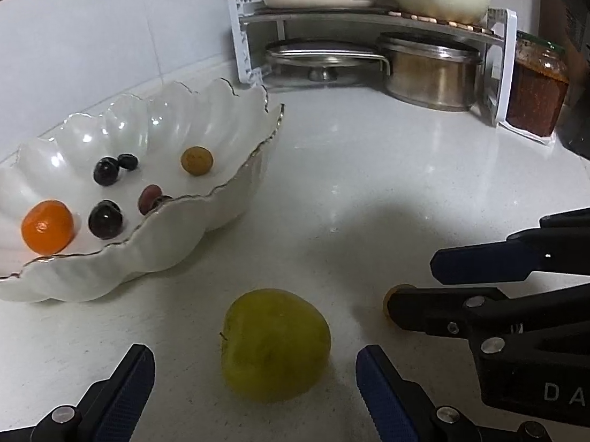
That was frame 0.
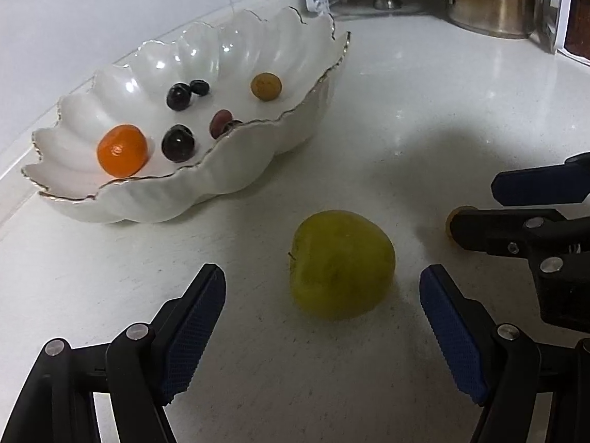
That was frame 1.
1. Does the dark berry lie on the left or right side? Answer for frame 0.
left
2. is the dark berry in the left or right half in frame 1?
left
